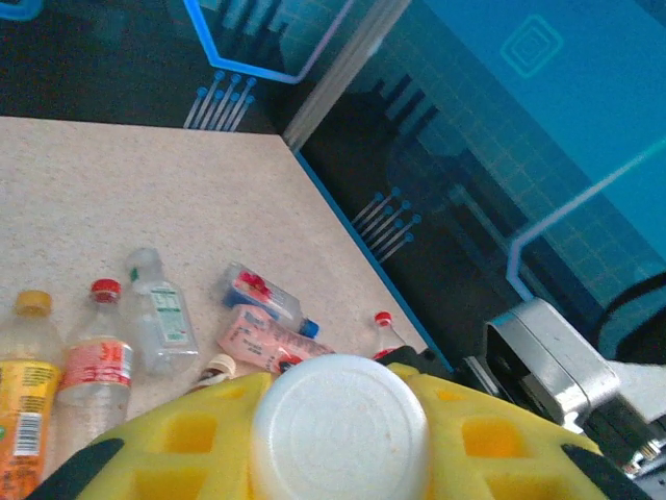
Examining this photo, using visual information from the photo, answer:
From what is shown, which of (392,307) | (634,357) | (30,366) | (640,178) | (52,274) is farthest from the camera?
(392,307)

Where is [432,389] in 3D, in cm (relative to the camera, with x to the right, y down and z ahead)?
(2.0, 2.9, 8.3)

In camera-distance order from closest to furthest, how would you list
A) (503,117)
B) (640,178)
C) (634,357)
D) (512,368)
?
(512,368) < (634,357) < (640,178) < (503,117)

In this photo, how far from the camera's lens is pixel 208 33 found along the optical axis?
628 millimetres

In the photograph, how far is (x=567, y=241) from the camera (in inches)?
26.36

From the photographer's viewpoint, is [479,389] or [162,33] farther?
[162,33]

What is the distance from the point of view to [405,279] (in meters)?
0.870

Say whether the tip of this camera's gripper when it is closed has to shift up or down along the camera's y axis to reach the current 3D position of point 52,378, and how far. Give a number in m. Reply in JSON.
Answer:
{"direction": "down", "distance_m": 0.082}

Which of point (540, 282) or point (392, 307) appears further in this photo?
point (392, 307)

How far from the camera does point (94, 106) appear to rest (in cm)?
61.7

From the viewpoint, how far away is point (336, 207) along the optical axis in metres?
0.935

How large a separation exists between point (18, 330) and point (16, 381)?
5.2cm

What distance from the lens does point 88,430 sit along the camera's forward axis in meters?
0.357

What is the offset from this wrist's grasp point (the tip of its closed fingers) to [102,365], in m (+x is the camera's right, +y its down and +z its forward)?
(-0.220, 0.075, 0.287)

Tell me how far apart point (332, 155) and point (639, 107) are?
56.9 centimetres

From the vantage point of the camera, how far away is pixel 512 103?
0.684m

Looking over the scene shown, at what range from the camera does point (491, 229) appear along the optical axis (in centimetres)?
74.2

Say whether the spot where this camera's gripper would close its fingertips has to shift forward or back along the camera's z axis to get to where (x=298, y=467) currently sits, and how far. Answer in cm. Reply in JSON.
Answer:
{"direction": "back", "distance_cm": 2.6}

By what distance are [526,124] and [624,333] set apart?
0.375 metres

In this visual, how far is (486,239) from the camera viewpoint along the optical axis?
2.460 feet

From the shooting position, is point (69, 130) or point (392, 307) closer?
point (69, 130)

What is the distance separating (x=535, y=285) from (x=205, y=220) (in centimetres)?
57.8

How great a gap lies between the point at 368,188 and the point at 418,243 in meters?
0.165

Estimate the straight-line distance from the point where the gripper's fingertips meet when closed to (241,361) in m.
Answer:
0.479

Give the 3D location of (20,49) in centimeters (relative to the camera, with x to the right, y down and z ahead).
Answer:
(-38.6, -24.7, 49.6)

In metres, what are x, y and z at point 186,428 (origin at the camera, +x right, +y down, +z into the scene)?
(-0.025, 0.031, 0.070)

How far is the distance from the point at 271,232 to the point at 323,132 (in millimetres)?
327
